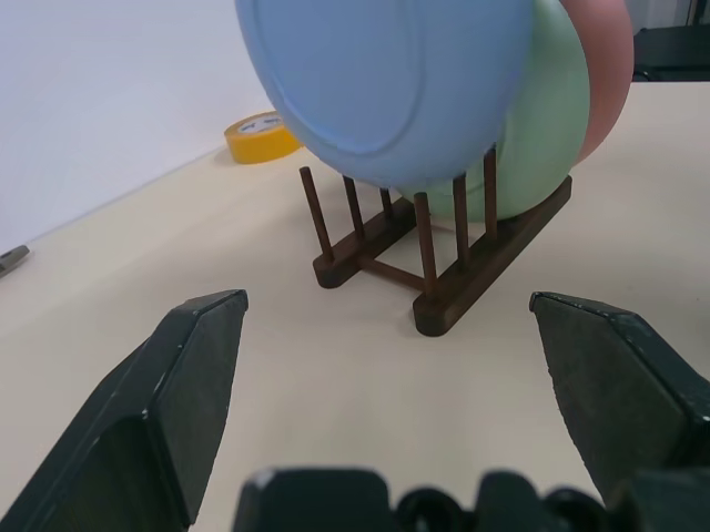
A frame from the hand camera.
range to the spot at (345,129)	0.221 meters.
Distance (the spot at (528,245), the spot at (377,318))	0.126 meters.
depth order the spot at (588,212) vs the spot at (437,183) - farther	The spot at (588,212).
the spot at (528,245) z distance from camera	0.322 meters.
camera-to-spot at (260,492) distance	0.047 meters.
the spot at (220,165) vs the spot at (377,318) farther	The spot at (220,165).
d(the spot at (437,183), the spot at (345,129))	0.060 meters.
